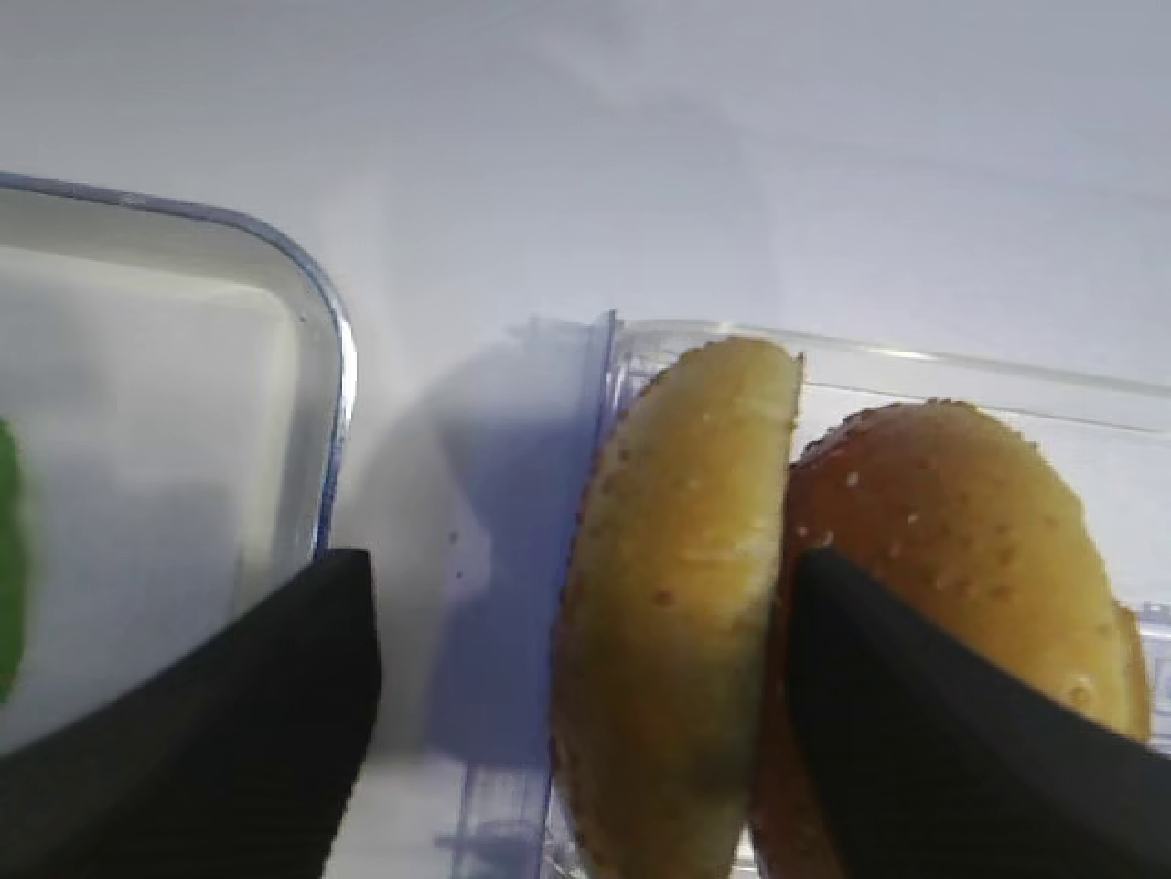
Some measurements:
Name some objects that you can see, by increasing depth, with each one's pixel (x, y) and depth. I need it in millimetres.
1. yellow brown potato wedge: [661, 630], 111 mm
2. yellow brown potato wedge: [945, 504], 125 mm
3. green vegetable: [13, 552], 189 mm
4. clear plastic container: [178, 379], 195 mm
5. clear plastic container: [1111, 440], 221 mm

